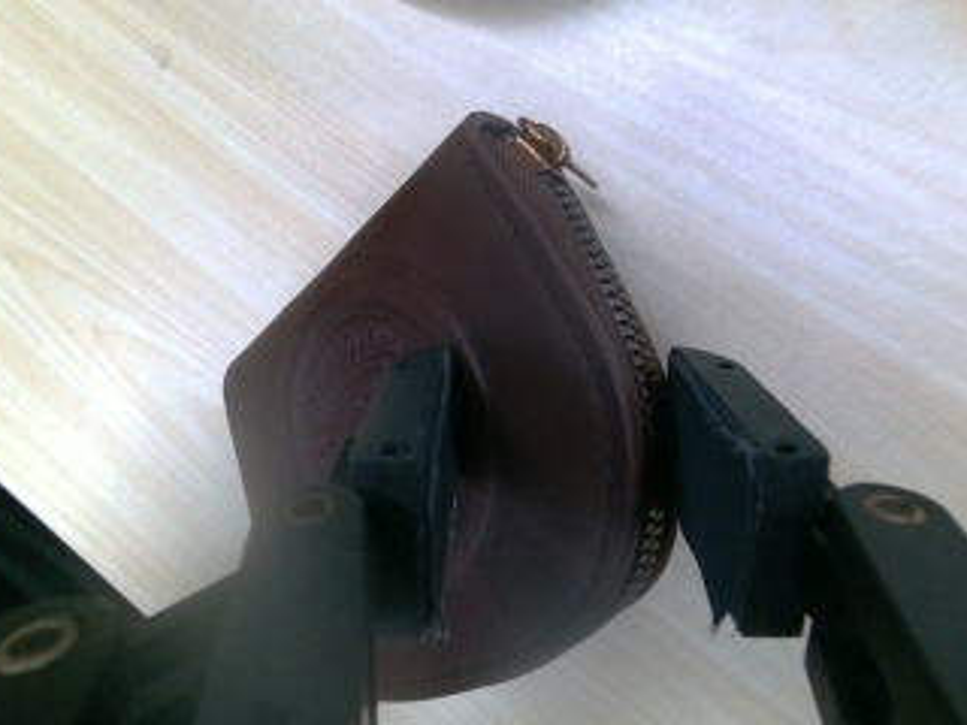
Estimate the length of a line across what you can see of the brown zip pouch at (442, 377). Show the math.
Actual span: about 8.7 cm
Endpoints: (350, 239), (605, 621)
Span in the image = sqrt((605 - 350)^2 + (621 - 239)^2) = 459 px
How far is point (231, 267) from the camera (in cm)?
18.2
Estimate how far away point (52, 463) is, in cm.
20.9
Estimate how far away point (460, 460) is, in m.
0.11
